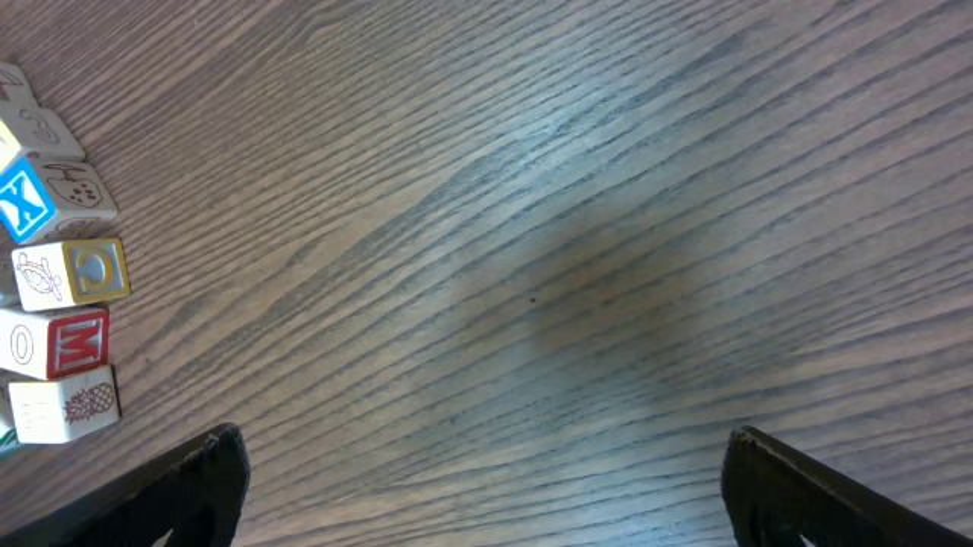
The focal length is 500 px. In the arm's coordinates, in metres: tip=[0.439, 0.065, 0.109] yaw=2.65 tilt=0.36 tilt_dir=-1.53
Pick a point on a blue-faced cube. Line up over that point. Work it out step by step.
Blue-faced cube: pixel (55, 199)
Where the gripper would land: (535, 323)
Gap right in the picture ≈ -0.214 m
Gap up in the picture ≈ 0.051 m
Picture right, in the arm's axes = (cos(yaw), sin(yaw)) = (cos(2.65), sin(2.65)) = (-0.882, 0.472)
Picture up, in the arm's axes = (-sin(yaw), cos(yaw)) = (-0.472, -0.882)
Move = gap right × picture right + gap up × picture up = -0.214 × (-0.882, 0.472) + 0.051 × (-0.472, -0.882) = (0.165, -0.146) m
Goal = tip + move = (0.439, 0.065) + (0.165, -0.146) = (0.604, -0.081) m
Length of the move = √(0.165² + (-0.146)²) = 0.220 m
Lined up before the move (within 0.02 m)? 0.220 ≥ 0.02, so no
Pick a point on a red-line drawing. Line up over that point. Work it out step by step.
Red-line drawing: pixel (93, 401)
Where the gripper would land: (535, 323)
Gap right in the picture ≈ -0.221 m
Gap up in the picture ≈ -0.050 m
Picture right, in the arm's axes = (cos(yaw), sin(yaw)) = (cos(2.65), sin(2.65)) = (-0.882, 0.472)
Picture up, in the arm's axes = (-sin(yaw), cos(yaw)) = (-0.472, -0.882)
Move = gap right × picture right + gap up × picture up = -0.221 × (-0.882, 0.472) + (-0.050) × (-0.472, -0.882) = (0.219, -0.060) m
Goal = tip + move = (0.439, 0.065) + (0.219, -0.060) = (0.658, 0.005) m
Length of the move = √(0.219² + (-0.060)²) = 0.227 m
Lined up before the move (within 0.02 m)? 0.227 ≥ 0.02, so no
